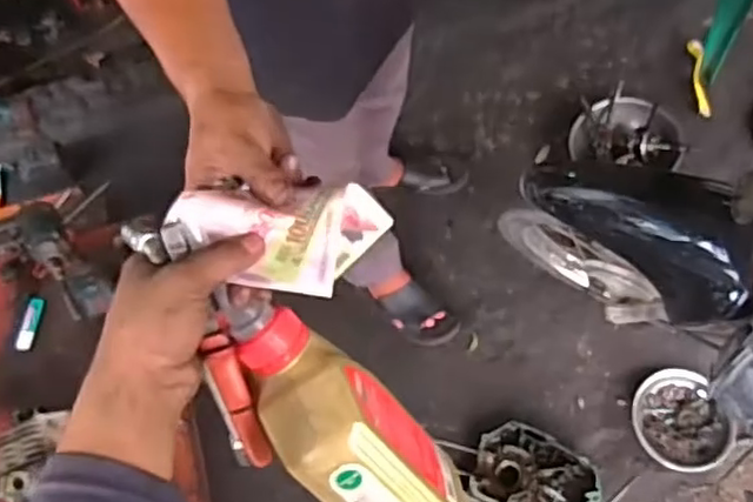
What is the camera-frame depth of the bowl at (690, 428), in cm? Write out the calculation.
Opposite edges: (682, 368), (682, 476)
Real size parallel to the image plane ≈ 22.6 cm
Size in the image = 476 - 368 = 108 px
Focal length ≈ 750 px
Depth = focal length × real size / size in the image = 750 × 22.6 / 108 = 156.9 cm
